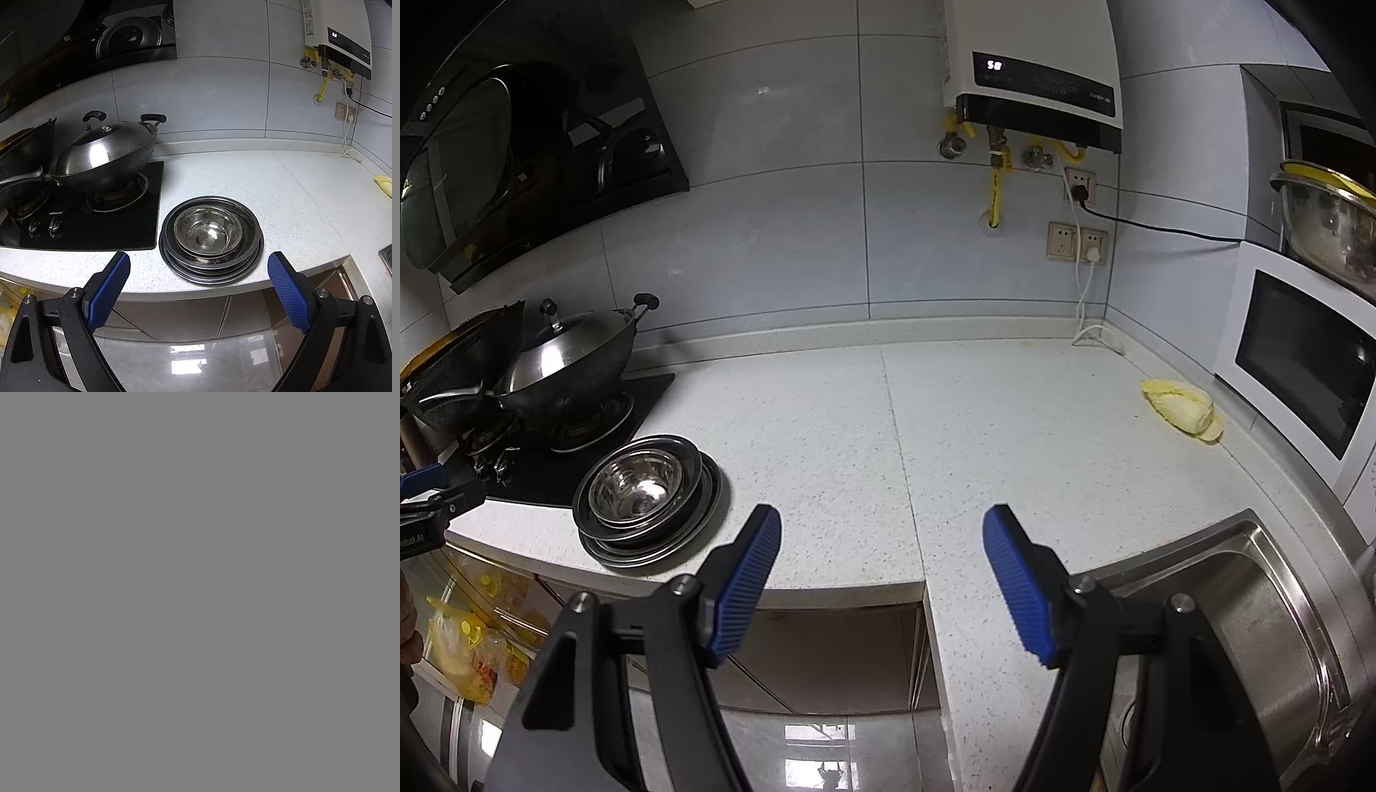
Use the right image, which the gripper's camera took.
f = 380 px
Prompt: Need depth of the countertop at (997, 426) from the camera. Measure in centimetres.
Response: About 52.4 cm.

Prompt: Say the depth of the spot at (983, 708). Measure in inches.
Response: About 8.3 in.

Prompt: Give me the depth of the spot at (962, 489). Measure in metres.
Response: About 0.420 m.

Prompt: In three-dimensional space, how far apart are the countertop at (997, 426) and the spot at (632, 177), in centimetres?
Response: About 81.2 cm.

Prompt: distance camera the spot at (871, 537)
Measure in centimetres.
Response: About 36.1 cm.

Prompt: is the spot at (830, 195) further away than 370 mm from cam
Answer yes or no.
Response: Yes.

